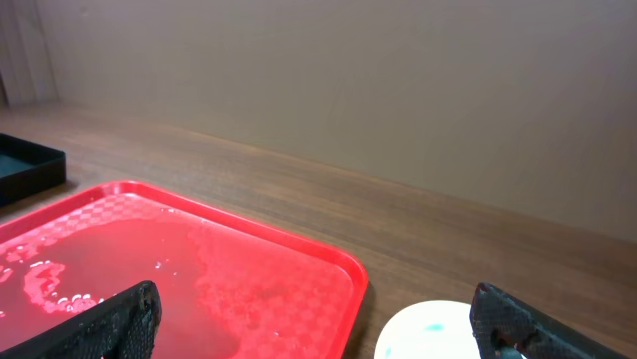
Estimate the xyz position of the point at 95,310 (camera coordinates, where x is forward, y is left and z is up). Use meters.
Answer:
(0.071, 0.050, -0.029)

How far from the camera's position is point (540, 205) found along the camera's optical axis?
554 millimetres

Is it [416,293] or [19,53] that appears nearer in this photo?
[416,293]

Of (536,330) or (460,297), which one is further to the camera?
(460,297)

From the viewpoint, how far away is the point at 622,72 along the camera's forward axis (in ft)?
1.484

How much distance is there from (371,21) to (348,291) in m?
0.431

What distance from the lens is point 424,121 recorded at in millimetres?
569

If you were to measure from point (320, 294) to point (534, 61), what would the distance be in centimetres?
45.8

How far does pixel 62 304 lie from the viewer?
0.983 ft

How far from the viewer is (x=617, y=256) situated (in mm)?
480

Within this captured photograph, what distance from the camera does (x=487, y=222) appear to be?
0.528 metres

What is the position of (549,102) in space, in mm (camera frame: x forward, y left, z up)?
(494, -354, 118)

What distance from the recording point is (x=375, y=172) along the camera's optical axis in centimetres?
63.8

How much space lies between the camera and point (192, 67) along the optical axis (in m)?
0.695

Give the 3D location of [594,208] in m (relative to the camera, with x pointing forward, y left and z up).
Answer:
(0.527, -0.450, -0.047)

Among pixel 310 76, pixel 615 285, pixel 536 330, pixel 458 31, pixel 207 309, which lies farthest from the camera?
pixel 310 76

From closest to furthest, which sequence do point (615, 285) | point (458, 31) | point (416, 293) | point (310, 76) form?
point (416, 293) → point (615, 285) → point (458, 31) → point (310, 76)

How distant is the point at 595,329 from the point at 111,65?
1.004 metres

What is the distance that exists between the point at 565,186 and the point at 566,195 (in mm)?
17

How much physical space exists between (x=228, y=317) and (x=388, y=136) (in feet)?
1.383

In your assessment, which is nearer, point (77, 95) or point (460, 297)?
point (460, 297)

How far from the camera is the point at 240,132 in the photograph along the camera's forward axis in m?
0.716

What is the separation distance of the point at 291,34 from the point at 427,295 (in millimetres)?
490
